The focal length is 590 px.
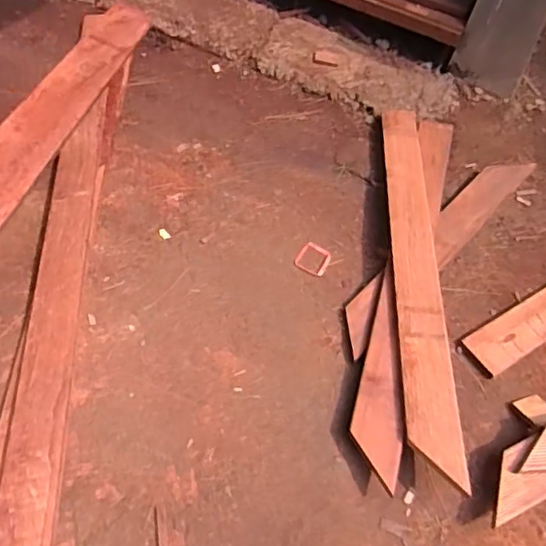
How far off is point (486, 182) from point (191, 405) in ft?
2.747

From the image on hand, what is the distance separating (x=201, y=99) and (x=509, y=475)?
1.120 meters

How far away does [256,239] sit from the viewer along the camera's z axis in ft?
4.141

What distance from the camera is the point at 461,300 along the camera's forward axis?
1.221 metres

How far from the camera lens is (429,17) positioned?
4.959ft

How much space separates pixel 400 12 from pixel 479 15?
0.197 meters

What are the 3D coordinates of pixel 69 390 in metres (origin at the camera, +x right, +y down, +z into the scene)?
(-0.348, 0.200, 1.004)

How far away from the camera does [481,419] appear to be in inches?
41.95

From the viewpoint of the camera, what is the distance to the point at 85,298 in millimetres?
1148

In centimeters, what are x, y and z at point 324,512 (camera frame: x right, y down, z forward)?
(8.1, 37.8, 94.3)

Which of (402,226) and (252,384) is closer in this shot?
(252,384)

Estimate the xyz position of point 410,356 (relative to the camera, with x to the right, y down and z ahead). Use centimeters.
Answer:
(24.2, 14.6, 104.4)

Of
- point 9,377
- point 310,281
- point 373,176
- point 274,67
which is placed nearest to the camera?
point 9,377

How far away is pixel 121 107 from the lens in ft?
4.865

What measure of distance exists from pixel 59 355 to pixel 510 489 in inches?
30.53

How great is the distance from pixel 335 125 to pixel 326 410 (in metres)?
0.767

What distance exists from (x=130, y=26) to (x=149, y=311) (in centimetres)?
58.3

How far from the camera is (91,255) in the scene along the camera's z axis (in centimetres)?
120.2

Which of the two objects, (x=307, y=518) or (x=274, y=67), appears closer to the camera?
(x=307, y=518)

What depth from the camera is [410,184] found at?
4.310 ft

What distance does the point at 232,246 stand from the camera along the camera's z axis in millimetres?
1253

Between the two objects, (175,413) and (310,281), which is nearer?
(175,413)

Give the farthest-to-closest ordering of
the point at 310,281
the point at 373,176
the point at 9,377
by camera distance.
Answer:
the point at 373,176 > the point at 310,281 > the point at 9,377
